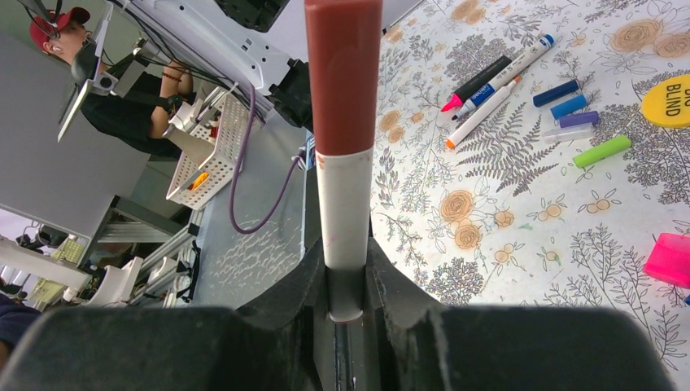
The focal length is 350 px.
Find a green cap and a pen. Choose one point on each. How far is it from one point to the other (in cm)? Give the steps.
Green cap: pixel (619, 142), depth ≈ 29.3 cm
Pen: pixel (501, 94), depth ≈ 40.7 cm
Difference in the image plane ≈ 9.0 cm
Depth difference = 40.7 − 29.3 = 11.4 cm
Total distance = √(difference in the image plane² + depth difference²) = √(9.0² + 11.4²) = 14.5 cm
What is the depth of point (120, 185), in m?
2.20
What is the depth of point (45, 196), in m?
1.88
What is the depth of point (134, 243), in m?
2.35
